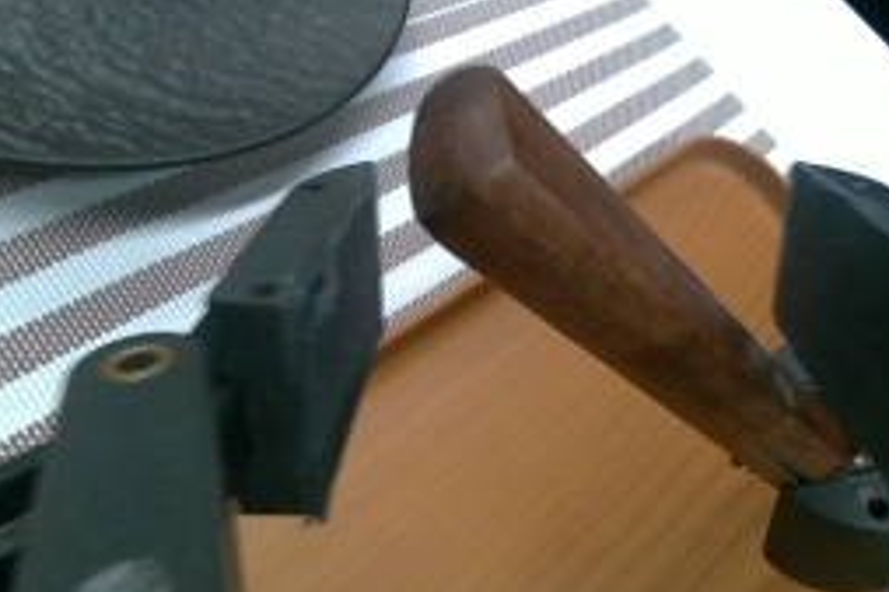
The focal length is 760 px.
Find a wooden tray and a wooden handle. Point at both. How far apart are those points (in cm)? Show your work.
Wooden tray: pixel (544, 509), depth ≈ 20.9 cm
Wooden handle: pixel (516, 201), depth ≈ 6.4 cm
Offset across the image ≈ 8.4 cm
Depth offset = 20.9 - 6.4 = 14.5 cm
Distance = √(offset across the image² + depth offset²) = √(8.4² + 14.5²) = 16.8 cm
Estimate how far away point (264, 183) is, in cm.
22.9
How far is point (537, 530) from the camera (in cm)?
20.5
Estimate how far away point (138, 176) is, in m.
0.212
